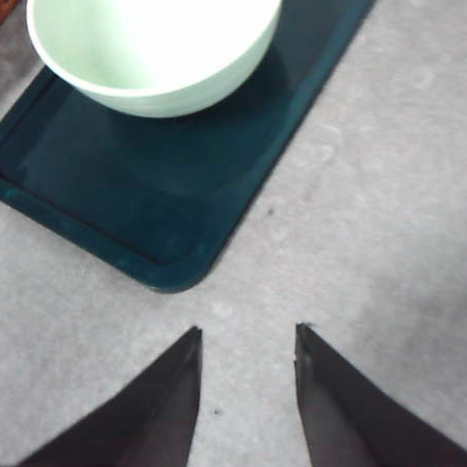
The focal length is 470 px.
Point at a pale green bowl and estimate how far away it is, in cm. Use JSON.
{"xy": [153, 48], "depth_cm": 28.8}
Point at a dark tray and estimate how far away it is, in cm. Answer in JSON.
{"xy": [151, 193], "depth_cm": 26.7}
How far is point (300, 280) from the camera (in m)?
0.244
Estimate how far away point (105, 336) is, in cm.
24.7
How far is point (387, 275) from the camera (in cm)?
23.9
